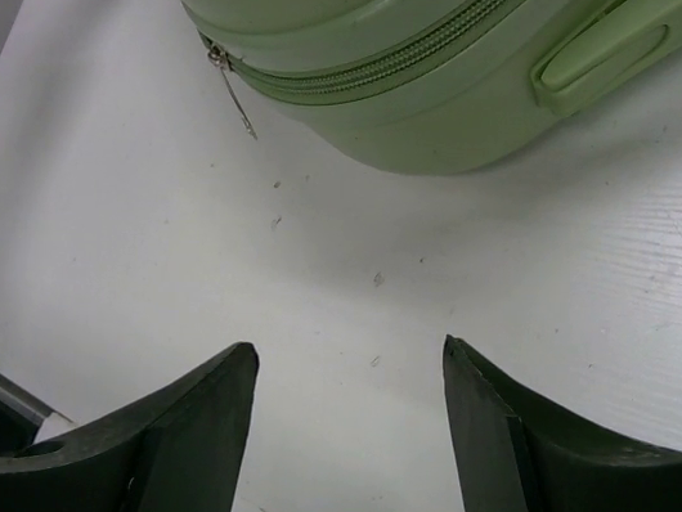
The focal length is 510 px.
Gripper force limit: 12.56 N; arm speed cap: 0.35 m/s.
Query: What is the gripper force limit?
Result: The gripper force limit is 12.56 N.
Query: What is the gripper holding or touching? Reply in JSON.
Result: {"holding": null, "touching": null}
Query: The side handle at (x=596, y=50) within 6 centimeters of the fingers' ends? (yes/no)
Result: No.
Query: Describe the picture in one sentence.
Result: Two dark gripper fingers are open over a scuffed white surface, with a green zippered case with a handle at the top of the view.
